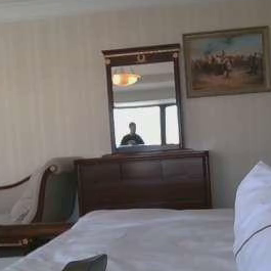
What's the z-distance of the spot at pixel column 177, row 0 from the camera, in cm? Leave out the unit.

386.1

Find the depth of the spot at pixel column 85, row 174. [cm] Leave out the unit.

350.5

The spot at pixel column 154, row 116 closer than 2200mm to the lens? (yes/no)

no

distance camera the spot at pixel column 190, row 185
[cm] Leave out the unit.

332.3

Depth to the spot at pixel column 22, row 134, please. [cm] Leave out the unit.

411.8

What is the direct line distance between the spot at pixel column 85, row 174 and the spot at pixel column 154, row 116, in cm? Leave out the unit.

86.7

